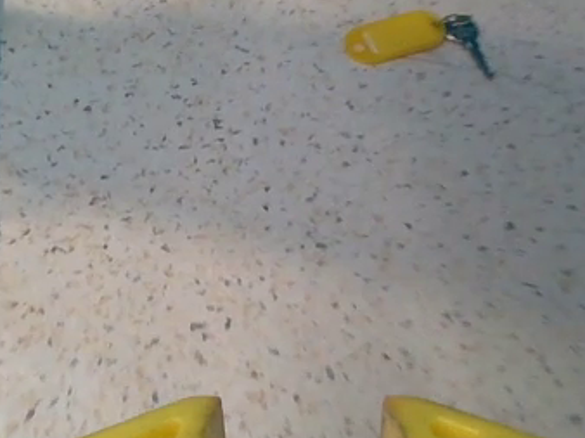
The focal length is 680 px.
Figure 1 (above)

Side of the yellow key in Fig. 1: right.
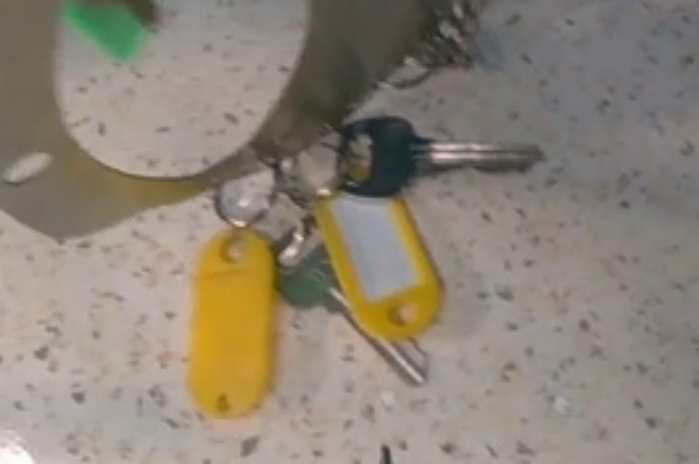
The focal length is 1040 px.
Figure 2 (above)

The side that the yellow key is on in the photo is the left.
